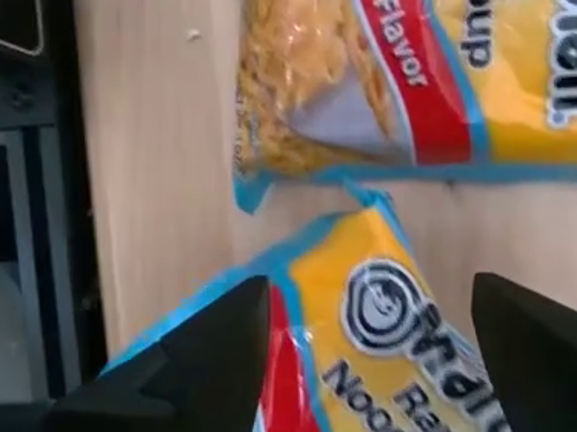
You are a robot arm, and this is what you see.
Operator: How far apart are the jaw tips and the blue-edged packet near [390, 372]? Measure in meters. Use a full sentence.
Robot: Measured from the fingertips, the blue-edged packet near [390, 372] is 0.021 m away.
